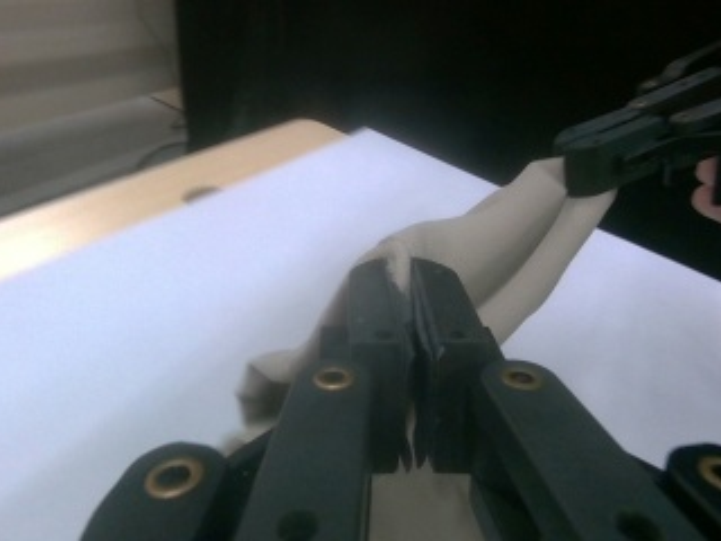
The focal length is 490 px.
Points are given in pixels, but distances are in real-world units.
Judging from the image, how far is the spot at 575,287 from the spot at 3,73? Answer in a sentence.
The direct distance between the spot at 575,287 and the spot at 3,73 works out to 1502 millimetres.
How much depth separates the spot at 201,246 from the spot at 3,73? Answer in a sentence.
The difference in camera distance, the spot at 3,73 minus the spot at 201,246, is 860 millimetres.
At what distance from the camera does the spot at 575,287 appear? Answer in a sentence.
In camera coordinates, the spot at 575,287 has a depth of 442 millimetres.
